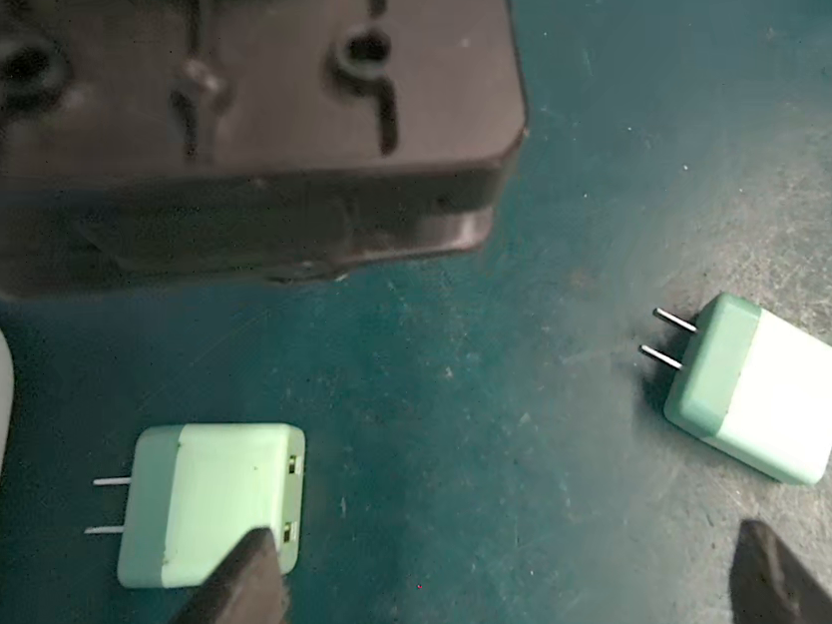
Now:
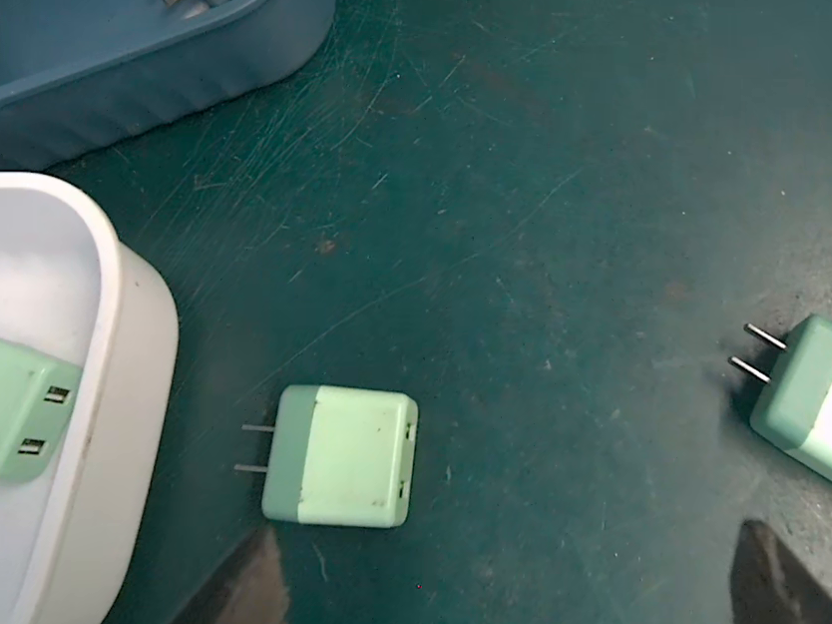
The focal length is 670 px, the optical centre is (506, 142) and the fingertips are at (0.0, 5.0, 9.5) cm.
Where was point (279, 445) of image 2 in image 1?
[137, 500]
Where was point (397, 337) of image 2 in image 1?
[277, 359]
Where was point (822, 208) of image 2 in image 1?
[725, 180]
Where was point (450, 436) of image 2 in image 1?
[343, 464]
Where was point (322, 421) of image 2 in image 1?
[187, 466]
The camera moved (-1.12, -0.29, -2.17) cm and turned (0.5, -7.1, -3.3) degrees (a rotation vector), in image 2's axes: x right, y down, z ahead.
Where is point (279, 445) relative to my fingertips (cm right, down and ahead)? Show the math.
Same point in image 1: (137, 500)
Lens distortion: small
Without the rotation = (137, 500) rotated by (-0.5, 7.1, 3.3) degrees = (219, 468)
Disparity in x = 219 - 279 = -60 px
Pixels from centre = 219 - 506 = -287 px
Depth = (focal length * move right - pixels from centre * move ahead) / disparity = (670 * (-1.12) - (-287) * (-2.17)) / (-60) = (-750.4 - 622.79) / (-60) = -1373.19 / (-60) = 22.9 cm
Right of the camera ≈ -7.7 cm
Down from the camera ≈ 9.6 cm
Offset = (right, down, depth) - fingertips = (-7.7, 9.6, 22.9) - (0.0, 5.0, 9.5) = (-7.7, 4.6, 13.4) cm
Between the fingers? no
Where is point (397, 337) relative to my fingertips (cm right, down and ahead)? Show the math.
Same point in image 1: (277, 359)
Lens distortion: small
Without the rotation = (277, 359) rotated by (-0.5, 7.1, 3.3) degrees = (354, 347)
Disparity in x = 354 - 397 = -43 px
Pixels from centre = 354 - 506 = -152 px
Depth = (focal length * move right - pixels from centre * move ahead) / disparity = (670 * (-1.12) - (-152) * (-2.17)) / (-43) = (-750.4 - 329.84) / (-43) = -1080.24 / (-43) = 25.1 cm
Right of the camera ≈ -4.1 cm
Down from the camera ≈ 6.8 cm
Offset = (right, down, depth) - fingertips = (-4.1, 6.8, 25.1) - (0.0, 5.0, 9.5) = (-4.1, 1.8, 15.6) cm
Between the fingers? no
